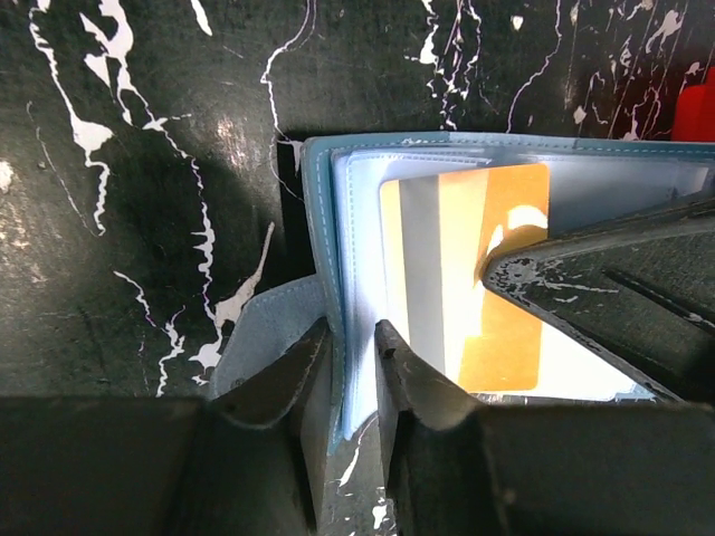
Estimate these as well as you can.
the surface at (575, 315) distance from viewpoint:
13.8 centimetres
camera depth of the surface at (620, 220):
13.7 centimetres
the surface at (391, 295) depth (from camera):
14.6 centimetres
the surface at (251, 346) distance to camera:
13.4 centimetres
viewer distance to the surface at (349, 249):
12.8 centimetres
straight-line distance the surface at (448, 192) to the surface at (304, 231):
4.7 centimetres
